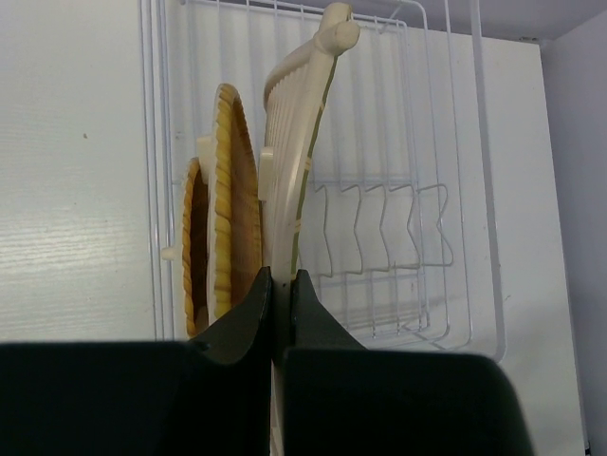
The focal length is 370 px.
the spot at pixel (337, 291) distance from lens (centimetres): 40.9
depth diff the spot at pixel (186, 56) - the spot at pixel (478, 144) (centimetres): -11.5
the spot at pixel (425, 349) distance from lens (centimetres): 44.2
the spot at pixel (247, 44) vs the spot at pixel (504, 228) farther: spot at pixel (504, 228)
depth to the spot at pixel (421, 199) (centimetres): 45.0
